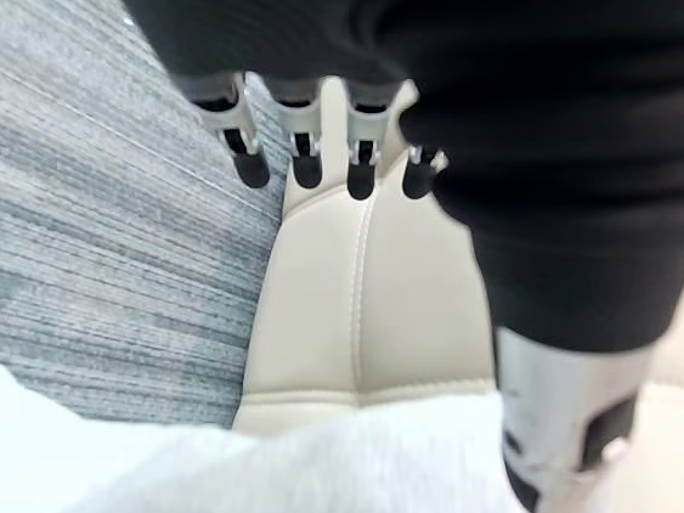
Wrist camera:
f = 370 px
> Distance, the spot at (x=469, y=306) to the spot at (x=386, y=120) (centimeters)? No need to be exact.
Around 11 centimeters, point to point.
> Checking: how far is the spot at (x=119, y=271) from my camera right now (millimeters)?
Somewhere near 346 millimeters.
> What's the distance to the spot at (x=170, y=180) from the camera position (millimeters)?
Estimated at 401 millimeters.
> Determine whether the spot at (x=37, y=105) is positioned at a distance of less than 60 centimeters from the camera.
yes
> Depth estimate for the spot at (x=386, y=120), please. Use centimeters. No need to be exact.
Its depth is about 12 centimeters.
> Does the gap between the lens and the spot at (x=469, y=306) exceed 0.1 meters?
yes
